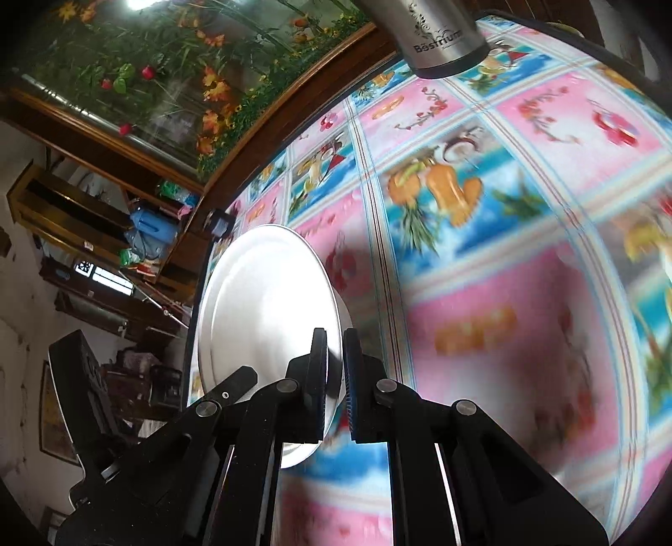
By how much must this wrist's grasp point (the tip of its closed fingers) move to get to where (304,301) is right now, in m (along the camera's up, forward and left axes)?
(0.018, 0.045, 0.020)

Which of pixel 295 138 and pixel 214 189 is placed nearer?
pixel 295 138

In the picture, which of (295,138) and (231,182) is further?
(231,182)

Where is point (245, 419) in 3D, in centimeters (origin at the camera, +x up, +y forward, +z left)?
(-4.1, 6.2, 2.5)

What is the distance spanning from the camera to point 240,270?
0.20m

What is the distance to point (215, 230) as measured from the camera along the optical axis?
503 millimetres

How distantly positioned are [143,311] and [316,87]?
3594mm

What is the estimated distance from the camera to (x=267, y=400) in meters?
0.07

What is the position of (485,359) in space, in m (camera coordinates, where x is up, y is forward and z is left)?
(-0.048, 0.123, -0.087)

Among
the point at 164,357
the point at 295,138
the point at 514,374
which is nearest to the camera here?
the point at 514,374

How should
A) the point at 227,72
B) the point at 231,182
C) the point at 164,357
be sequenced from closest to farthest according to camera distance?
the point at 227,72 → the point at 231,182 → the point at 164,357

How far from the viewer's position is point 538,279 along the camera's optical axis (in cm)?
11.5

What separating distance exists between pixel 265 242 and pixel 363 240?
0.296ft

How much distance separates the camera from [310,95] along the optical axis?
0.90m

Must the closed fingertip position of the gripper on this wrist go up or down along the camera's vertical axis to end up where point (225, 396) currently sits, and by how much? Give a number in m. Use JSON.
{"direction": "down", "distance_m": 0.049}

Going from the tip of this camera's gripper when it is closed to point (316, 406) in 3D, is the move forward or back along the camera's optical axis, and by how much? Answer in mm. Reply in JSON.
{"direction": "back", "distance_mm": 54}

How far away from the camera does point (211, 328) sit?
201 mm

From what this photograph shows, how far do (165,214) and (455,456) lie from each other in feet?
5.99

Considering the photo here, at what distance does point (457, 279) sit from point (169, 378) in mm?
1302

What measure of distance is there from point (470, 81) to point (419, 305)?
0.26 metres

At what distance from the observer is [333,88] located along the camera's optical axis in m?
0.87

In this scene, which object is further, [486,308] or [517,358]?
[486,308]

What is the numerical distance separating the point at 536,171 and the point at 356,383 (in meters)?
0.18

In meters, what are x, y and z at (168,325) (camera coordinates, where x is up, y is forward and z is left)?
(-0.708, 3.061, 2.311)

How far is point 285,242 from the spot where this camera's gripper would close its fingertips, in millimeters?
75

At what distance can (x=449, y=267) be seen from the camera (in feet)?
0.53

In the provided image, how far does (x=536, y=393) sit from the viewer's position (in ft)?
0.31
